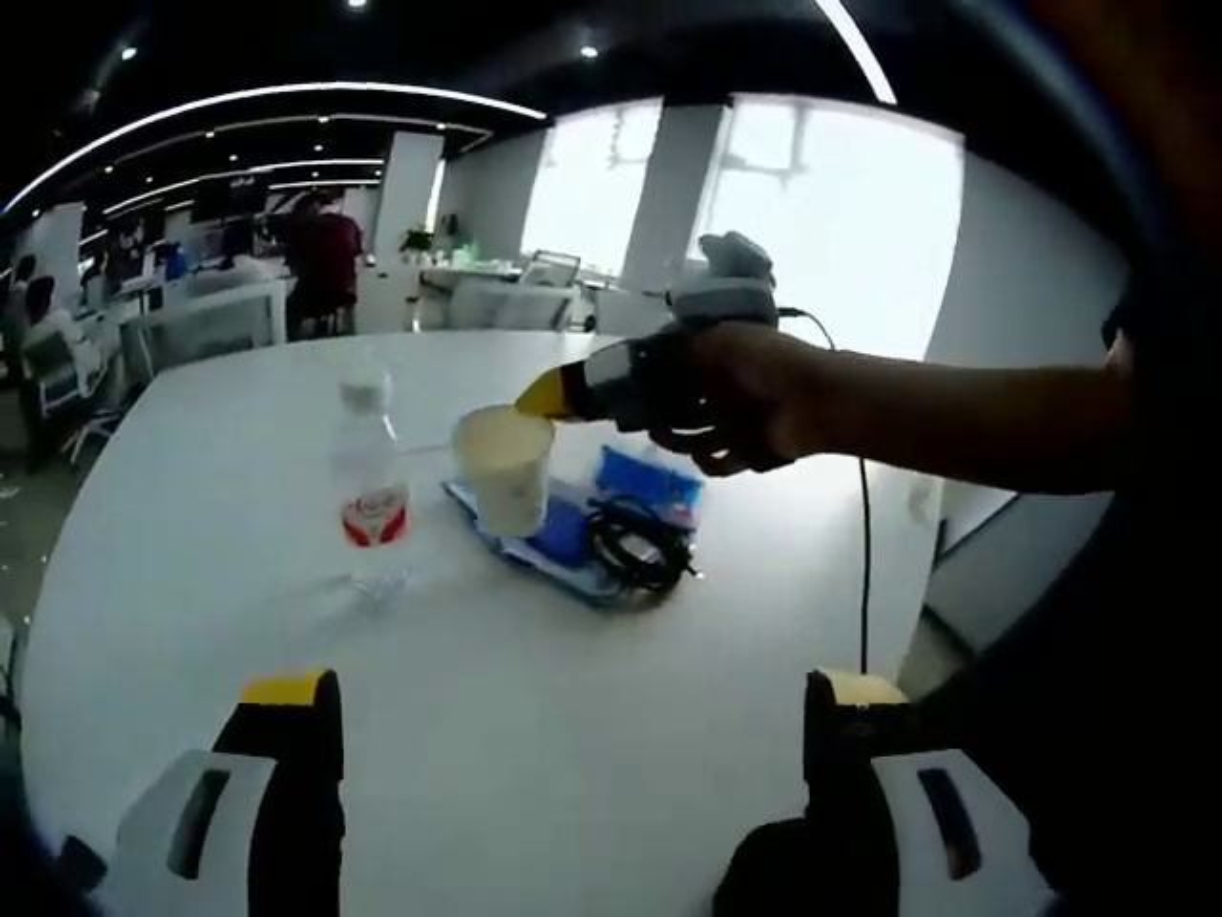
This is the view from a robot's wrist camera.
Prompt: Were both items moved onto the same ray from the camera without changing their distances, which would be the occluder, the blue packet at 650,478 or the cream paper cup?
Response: the cream paper cup

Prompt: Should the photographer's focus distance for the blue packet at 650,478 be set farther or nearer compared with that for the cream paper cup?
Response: farther

